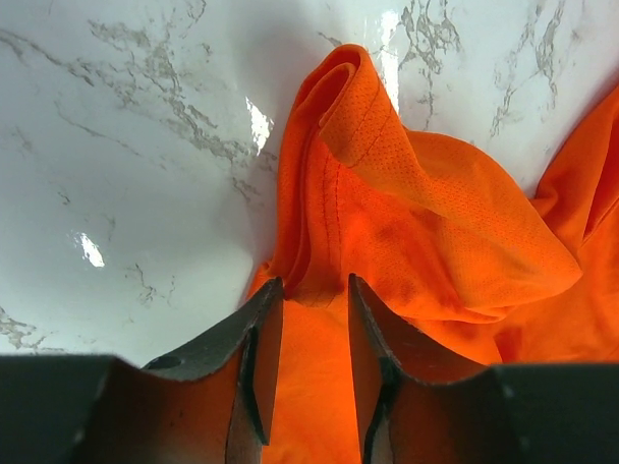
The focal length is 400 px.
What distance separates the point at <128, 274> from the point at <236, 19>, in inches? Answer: About 3.8 inches, straight-line.
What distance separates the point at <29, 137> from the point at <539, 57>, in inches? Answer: About 8.6 inches, straight-line.
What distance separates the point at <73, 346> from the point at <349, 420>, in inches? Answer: About 6.6 inches, straight-line.
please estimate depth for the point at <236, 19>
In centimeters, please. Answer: 12.6 centimeters or so.
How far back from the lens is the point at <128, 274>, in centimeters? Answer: It's roughly 14.9 centimeters from the lens.
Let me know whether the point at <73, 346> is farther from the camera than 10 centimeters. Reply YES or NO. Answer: YES
